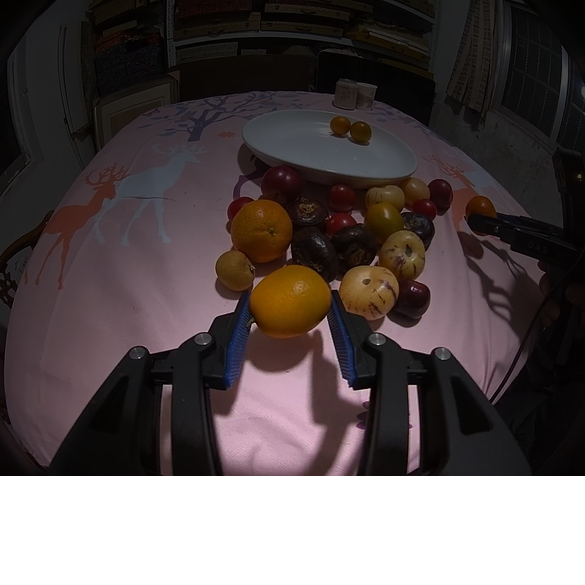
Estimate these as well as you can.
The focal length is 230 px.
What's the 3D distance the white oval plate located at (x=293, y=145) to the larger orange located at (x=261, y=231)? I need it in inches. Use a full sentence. A string stretched from the white oval plate located at (x=293, y=145) to the larger orange located at (x=261, y=231) would measure 8.4 inches.
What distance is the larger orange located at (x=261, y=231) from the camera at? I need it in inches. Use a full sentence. The distance between the lens and the larger orange located at (x=261, y=231) is 6.0 inches.
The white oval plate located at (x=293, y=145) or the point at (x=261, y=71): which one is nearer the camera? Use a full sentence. Weighing the white oval plate located at (x=293, y=145) against the point at (x=261, y=71) for camera distance, the nearer is the white oval plate located at (x=293, y=145).
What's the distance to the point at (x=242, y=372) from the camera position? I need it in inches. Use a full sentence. The camera is separated from the point at (x=242, y=372) by 4.6 inches.
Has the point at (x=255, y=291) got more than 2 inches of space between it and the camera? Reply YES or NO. YES
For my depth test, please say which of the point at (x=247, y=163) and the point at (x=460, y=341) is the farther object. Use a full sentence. Of the point at (x=247, y=163) and the point at (x=460, y=341), the one farther from the camera is the point at (x=247, y=163).
